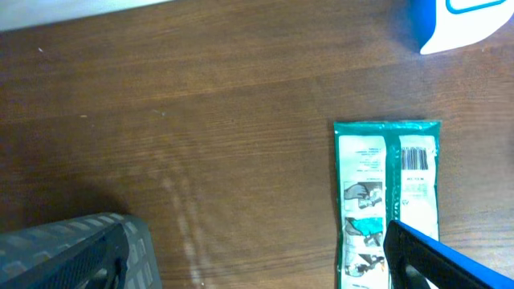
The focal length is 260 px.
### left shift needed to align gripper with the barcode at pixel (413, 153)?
No

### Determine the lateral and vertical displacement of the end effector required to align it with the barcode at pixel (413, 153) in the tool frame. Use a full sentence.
The in-plane displacement from the gripper axis to the barcode at pixel (413, 153) amounts to 207 mm to the right and 90 mm down.

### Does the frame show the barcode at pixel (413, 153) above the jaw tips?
Yes.

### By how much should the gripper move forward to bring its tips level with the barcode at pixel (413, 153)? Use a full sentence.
Along the tool axis, the barcode at pixel (413, 153) sits beyond the tool tip by 236 mm.

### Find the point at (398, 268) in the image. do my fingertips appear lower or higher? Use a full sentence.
The fingertips are higher in the image.

